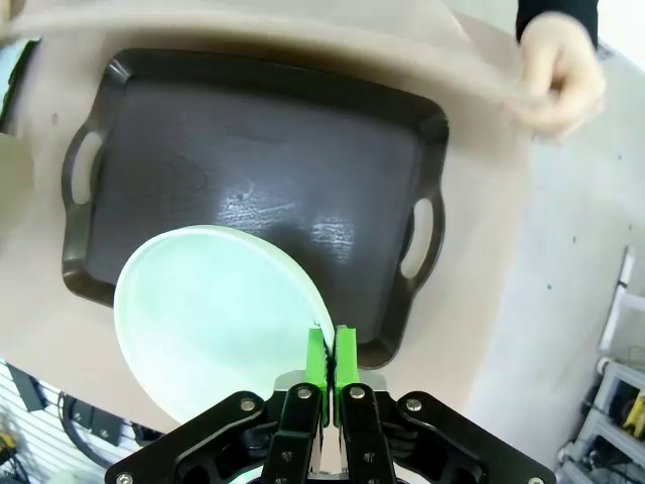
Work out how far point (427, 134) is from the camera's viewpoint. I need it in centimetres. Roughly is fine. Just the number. 37
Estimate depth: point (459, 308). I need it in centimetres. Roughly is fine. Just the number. 40
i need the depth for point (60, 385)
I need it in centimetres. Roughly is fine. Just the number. 38
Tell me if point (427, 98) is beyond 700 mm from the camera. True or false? false
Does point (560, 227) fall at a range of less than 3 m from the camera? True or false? true
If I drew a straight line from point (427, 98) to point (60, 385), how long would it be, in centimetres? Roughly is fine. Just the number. 59
